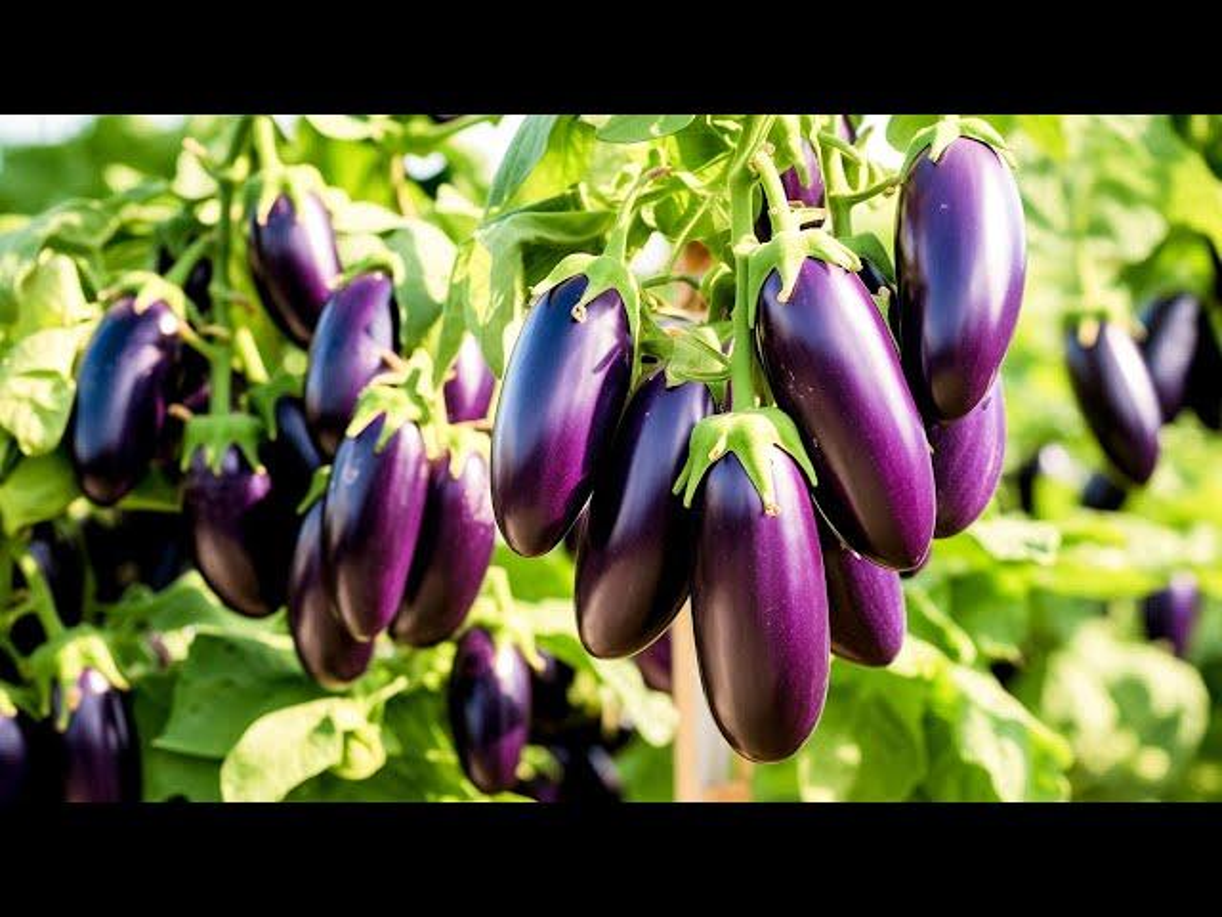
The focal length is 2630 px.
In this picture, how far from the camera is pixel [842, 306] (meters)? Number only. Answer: 1.22
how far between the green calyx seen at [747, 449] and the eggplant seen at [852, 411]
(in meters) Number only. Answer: 0.05
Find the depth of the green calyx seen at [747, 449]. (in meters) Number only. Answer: 1.20
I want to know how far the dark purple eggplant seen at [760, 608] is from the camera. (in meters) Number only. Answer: 1.19
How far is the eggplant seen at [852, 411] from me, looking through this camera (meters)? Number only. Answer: 1.21
